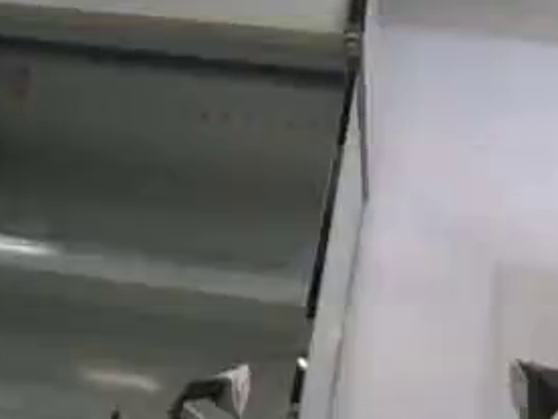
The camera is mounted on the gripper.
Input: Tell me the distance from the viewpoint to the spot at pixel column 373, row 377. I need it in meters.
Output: 1.518 m
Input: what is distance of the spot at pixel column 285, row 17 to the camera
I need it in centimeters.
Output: 105.2 cm
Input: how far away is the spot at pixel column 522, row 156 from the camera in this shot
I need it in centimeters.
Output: 171.1 cm
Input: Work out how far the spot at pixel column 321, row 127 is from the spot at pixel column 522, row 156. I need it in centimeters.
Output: 69.8 cm
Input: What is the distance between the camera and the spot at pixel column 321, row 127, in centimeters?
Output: 129.7 cm
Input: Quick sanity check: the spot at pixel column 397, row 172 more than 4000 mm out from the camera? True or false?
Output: False
